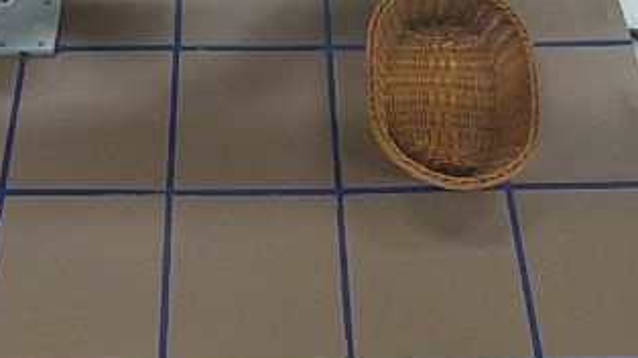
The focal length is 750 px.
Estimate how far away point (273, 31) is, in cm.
119.4
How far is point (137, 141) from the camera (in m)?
1.104
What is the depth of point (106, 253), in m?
1.019
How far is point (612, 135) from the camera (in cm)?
109.6
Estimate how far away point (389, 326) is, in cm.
96.9
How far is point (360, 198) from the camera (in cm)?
105.7
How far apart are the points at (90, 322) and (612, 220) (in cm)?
72.0
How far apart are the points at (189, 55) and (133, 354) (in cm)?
45.0
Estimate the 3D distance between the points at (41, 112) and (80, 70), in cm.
8.9
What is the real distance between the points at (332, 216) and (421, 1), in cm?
37.2
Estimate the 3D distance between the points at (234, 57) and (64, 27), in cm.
27.9
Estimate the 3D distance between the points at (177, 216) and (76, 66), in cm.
29.8
